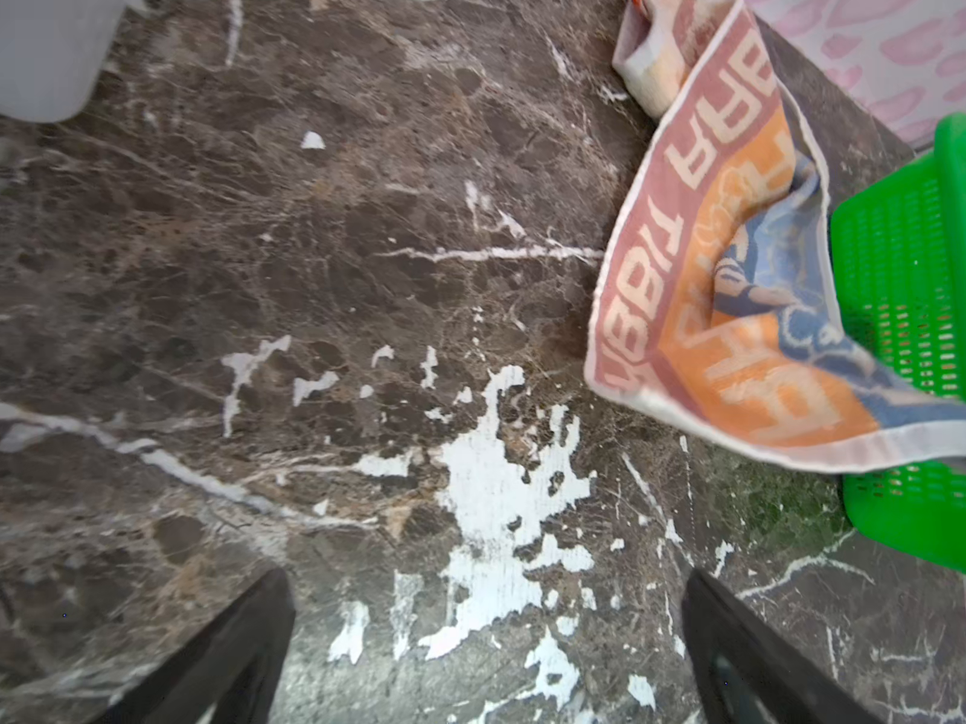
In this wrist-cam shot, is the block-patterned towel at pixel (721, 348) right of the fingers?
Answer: yep
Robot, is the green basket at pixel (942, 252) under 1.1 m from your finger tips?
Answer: yep
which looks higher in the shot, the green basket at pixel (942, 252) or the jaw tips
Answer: the green basket at pixel (942, 252)
